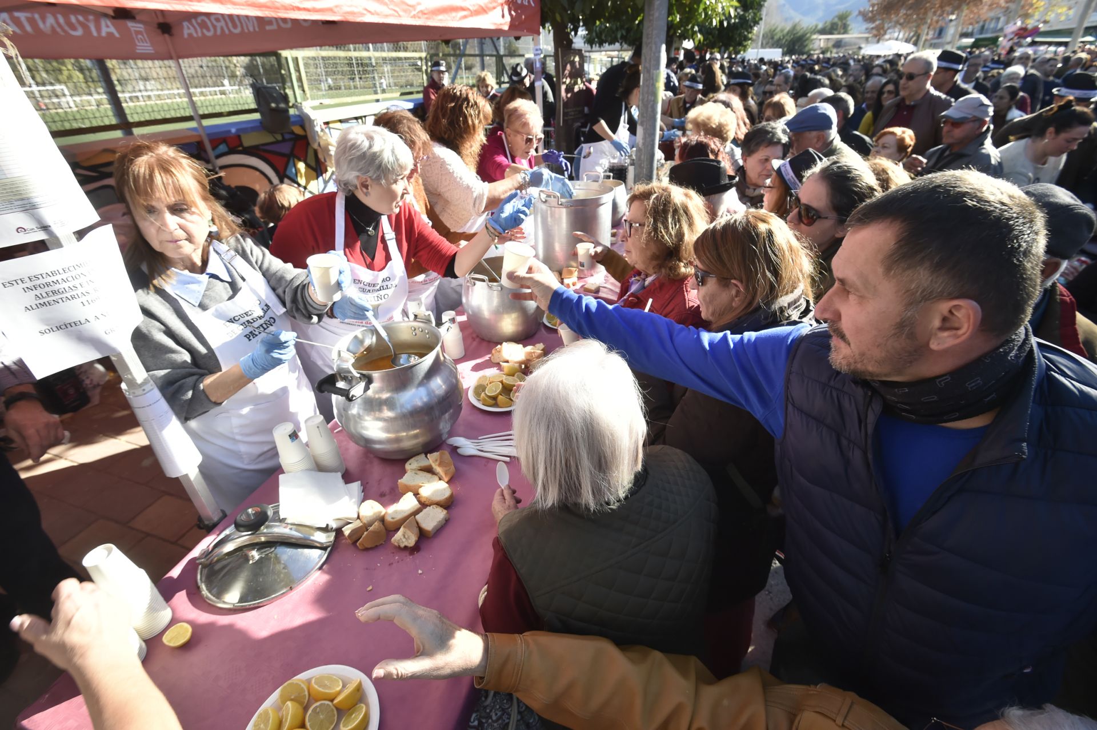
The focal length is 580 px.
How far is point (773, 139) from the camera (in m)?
2.613
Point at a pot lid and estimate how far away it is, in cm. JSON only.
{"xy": [260, 559], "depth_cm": 112.5}
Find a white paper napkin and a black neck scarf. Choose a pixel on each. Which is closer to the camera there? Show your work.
White paper napkin: at (318, 498), depth ≈ 120.6 cm
Black neck scarf: at (960, 386), depth ≈ 85.4 cm
Comparison: 85.4 < 120.6
Closer: black neck scarf
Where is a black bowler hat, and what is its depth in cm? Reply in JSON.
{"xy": [702, 175], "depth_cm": 235.1}
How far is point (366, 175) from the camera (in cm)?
169.2
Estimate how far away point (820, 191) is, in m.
1.670
